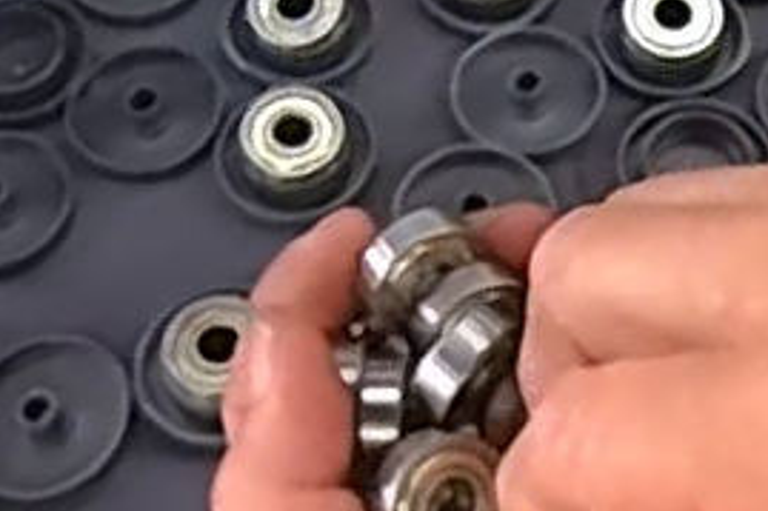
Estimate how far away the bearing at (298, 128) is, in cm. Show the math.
Endpoints: (236, 134), (347, 134)
Actual size ≈ 2.4 cm
Size in the image = 347 - 236 = 111 px
Focal length ≈ 1750 px
Distance from the camera = focal length * actual size / size in the image = 1750 * 2.4 / 111 = 37.8 cm
